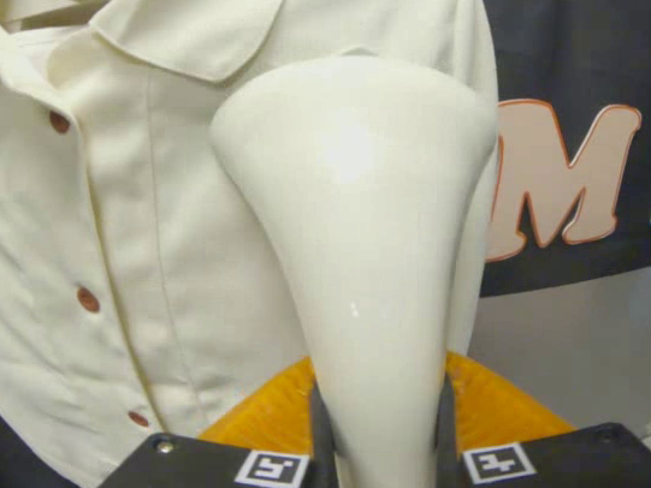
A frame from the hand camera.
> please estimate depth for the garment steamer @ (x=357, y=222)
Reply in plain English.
Judging by eye, the garment steamer @ (x=357, y=222) is 4.4in from the camera.
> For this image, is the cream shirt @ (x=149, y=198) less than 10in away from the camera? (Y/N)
Y.
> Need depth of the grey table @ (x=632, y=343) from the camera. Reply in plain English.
The estimated depth of the grey table @ (x=632, y=343) from the camera is 13.7in.
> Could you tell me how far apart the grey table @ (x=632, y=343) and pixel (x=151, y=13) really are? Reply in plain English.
The estimated distance from pixel (x=151, y=13) to the grey table @ (x=632, y=343) is 22.0in.
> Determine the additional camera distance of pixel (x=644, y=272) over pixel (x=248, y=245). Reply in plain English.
The additional distance from the camera to pixel (x=644, y=272), beyond pixel (x=248, y=245), is 13.8in.
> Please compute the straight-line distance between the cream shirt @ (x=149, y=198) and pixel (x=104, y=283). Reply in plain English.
The straight-line distance between the cream shirt @ (x=149, y=198) and pixel (x=104, y=283) is 2.2in.
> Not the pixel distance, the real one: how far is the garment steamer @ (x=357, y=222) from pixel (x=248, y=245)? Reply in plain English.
The garment steamer @ (x=357, y=222) and pixel (x=248, y=245) are 2.6in apart.
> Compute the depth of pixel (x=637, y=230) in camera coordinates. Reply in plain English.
The z-distance from the camera to pixel (x=637, y=230) is 23.4in.
